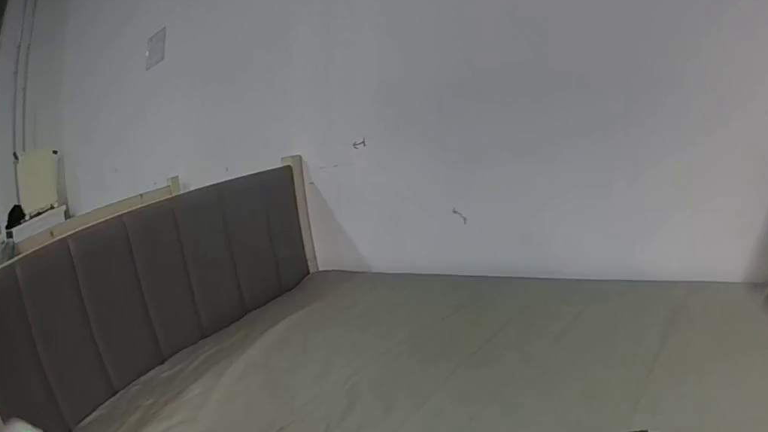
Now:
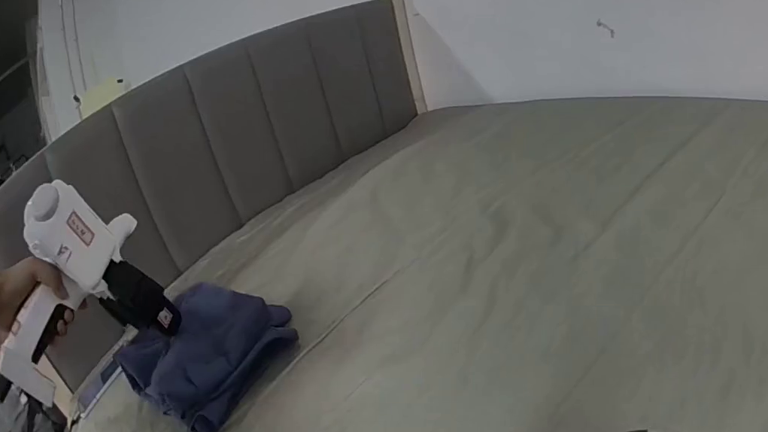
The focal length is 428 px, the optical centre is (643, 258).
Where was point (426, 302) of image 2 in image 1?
out of view
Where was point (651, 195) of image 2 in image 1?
[459, 382]
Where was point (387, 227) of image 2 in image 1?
[276, 390]
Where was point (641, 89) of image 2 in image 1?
[489, 268]
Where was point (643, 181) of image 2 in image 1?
[457, 368]
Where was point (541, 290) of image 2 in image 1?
out of view
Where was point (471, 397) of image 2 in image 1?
out of view
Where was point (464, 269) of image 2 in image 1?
out of view
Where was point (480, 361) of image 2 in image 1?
out of view
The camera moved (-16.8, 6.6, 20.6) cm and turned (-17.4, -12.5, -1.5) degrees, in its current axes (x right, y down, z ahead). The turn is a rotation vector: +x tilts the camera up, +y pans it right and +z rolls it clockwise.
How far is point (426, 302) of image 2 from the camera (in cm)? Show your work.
In image 1: out of view, so can't triangulate
Estimated depth ≈ 38.4 cm
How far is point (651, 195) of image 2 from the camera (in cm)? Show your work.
In image 1: (459, 382)
Lens distortion: too large to triangulate
Estimated depth ≈ 53.3 cm
